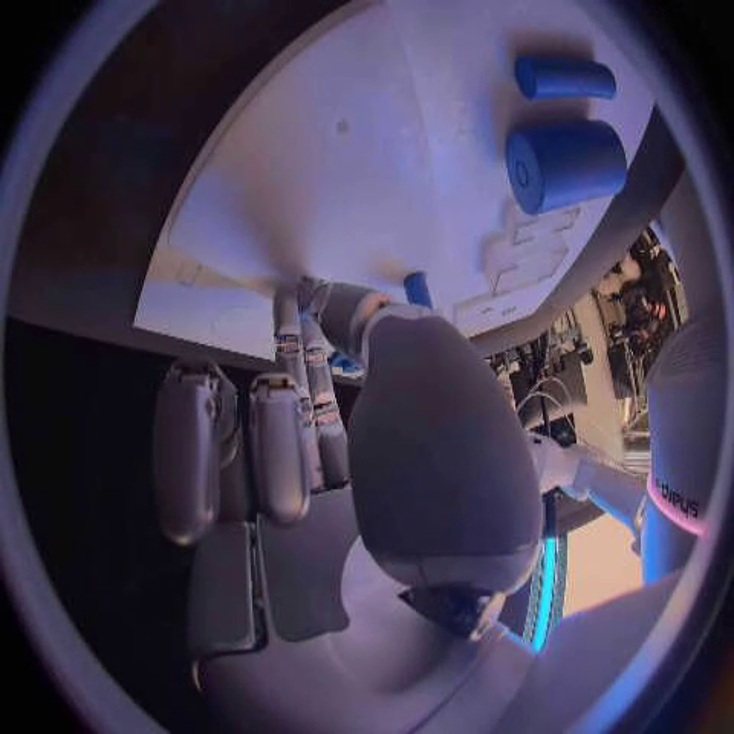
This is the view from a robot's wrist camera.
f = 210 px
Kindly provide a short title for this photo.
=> Robotic Hand Beside Blue Cylinders
How far away from the viewer does the surface at <306, 182> sit, in inches? Digits only.
=> 2.9
Looking at this photo, what's the depth of the blue peg seen at <416, 288>, in inches? Digits only.
=> 5.0
In this photo, does the surface at <422, 254> lie less than 4 in from the point the shot was taken from? True or false?
=> False
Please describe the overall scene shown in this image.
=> A fisheye view shows a grey robotic hand with jointed fingers reaching toward a pale work surface. Several blue cylindrical objects are on the surface, which also bears some outlined markings. Cluttered equipment and a glowing cyan strip are visible to the right, while much of the left side is dark.
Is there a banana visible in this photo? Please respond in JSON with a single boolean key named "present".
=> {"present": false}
